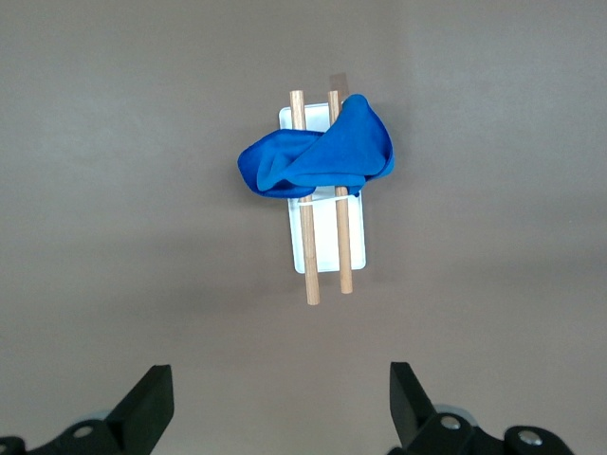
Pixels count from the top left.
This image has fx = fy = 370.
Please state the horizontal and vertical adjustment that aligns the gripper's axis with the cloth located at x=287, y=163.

Left 0.9cm, up 11.2cm

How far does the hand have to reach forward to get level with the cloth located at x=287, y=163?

About 21.2cm

